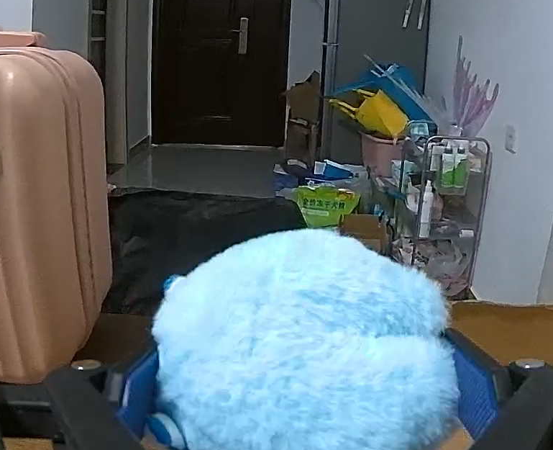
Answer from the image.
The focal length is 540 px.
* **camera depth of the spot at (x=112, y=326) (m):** 0.458
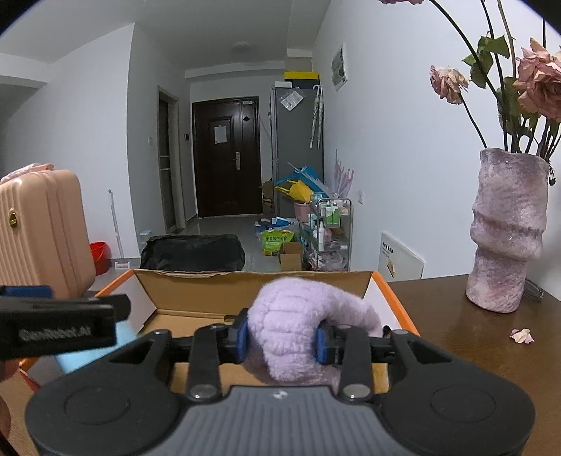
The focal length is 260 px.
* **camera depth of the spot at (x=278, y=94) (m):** 2.419
